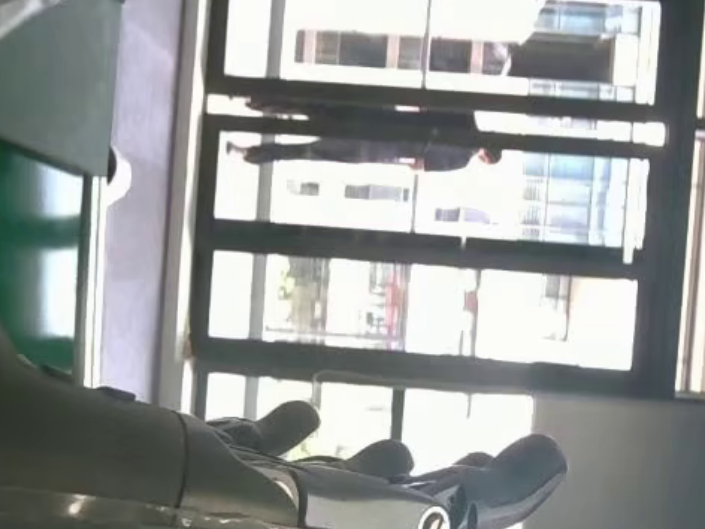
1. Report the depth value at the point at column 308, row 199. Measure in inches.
around 117.6 inches
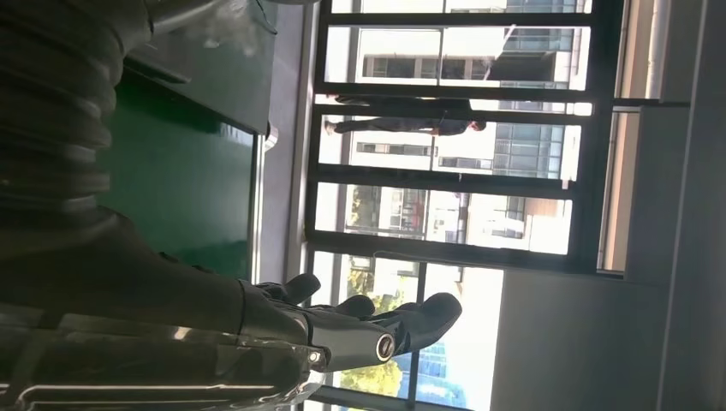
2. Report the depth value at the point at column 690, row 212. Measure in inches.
around 83.3 inches
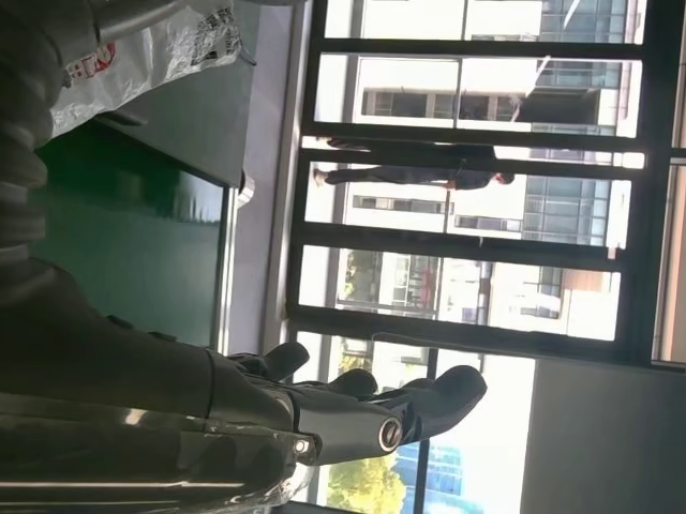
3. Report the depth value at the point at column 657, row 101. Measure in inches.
around 97.8 inches
